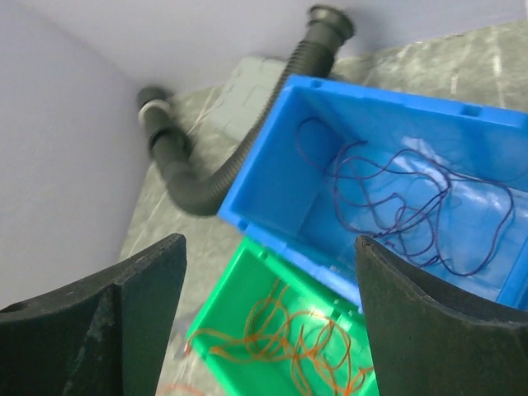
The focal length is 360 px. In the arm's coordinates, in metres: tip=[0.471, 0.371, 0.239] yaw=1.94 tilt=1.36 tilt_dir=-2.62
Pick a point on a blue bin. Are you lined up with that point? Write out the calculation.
Blue bin: at (487, 142)
Where the gripper would land, going straight down: (425, 306)
Error right in the image ≈ 0.082 m
Error up in the image ≈ 0.094 m
Image right, in the arm's axes = (cos(yaw), sin(yaw)) = (cos(1.94), sin(1.94)) = (-0.361, 0.933)
Image up, in the arm's axes = (-sin(yaw), cos(yaw)) = (-0.933, -0.361)
Move = error right × image right + error up × image up = 0.082 × (-0.361, 0.933) + 0.094 × (-0.933, -0.361) = (-0.117, 0.043) m
New position = tip + move = (0.471, 0.371) + (-0.117, 0.043) = (0.354, 0.414) m
Distance to move = √((-0.117)² + 0.043²) = 0.125 m
Lined up (within 0.02 m)? 0.125 ≥ 0.02, so no
